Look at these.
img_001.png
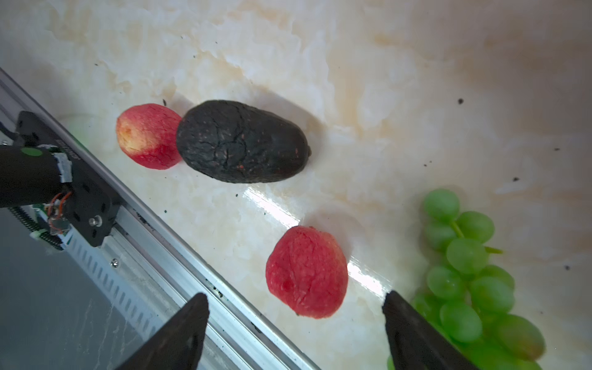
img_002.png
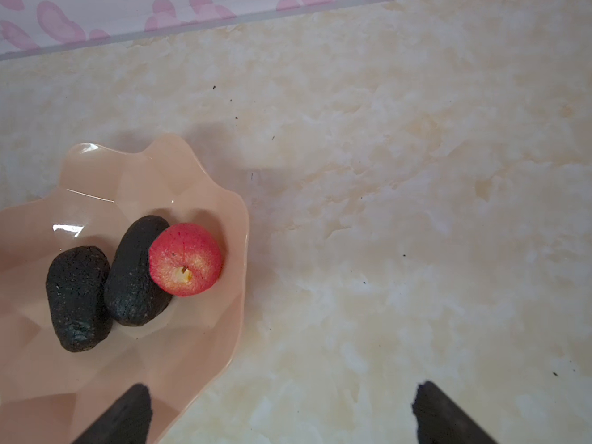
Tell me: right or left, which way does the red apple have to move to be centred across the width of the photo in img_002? Right.
